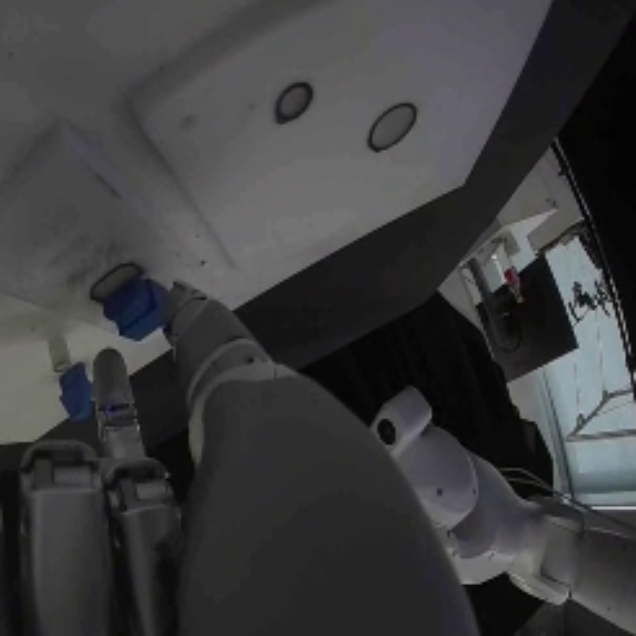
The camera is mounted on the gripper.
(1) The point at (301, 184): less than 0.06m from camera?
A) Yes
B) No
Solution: B
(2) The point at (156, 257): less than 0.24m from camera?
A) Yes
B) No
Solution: A
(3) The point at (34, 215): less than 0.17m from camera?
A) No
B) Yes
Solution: B
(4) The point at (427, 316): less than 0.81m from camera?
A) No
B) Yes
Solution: A
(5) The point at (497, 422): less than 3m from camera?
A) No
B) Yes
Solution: B
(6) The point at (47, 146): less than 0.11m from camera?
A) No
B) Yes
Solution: B
